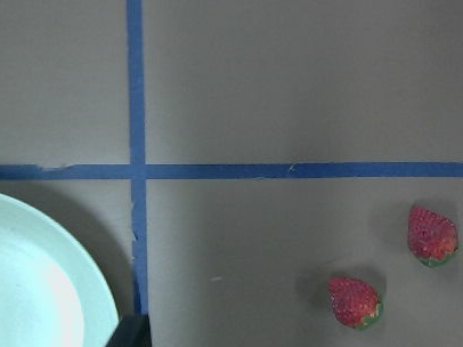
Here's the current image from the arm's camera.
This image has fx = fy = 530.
1. Measure the width of the strawberry at column 433, row 232 from the image. A rough figure will do. Reply in plain English.
The physical width of the strawberry at column 433, row 232 comes out to 3 centimeters.
